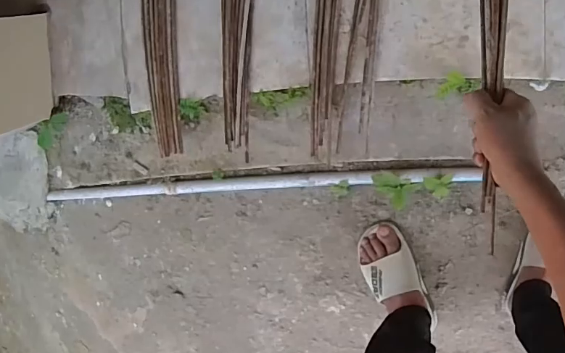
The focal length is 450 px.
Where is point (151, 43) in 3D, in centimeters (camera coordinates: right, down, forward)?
(-27.9, -26.6, 84.8)

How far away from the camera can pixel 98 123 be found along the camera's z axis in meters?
0.999

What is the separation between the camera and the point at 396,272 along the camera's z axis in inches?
32.78

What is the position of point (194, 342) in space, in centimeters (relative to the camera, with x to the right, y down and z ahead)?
(-25.9, 42.3, 113.1)

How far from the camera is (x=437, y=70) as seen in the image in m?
0.696

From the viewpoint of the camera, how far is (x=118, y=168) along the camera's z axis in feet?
3.287

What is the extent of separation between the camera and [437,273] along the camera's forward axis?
0.865 meters

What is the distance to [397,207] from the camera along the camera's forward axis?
85.1 centimetres

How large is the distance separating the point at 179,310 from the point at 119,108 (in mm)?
523

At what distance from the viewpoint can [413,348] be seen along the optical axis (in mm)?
685

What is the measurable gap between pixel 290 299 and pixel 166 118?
483mm

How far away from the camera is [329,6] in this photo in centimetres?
72.5

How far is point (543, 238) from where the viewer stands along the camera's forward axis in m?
0.359

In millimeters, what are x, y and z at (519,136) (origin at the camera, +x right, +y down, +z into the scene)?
(236, -46, 406)
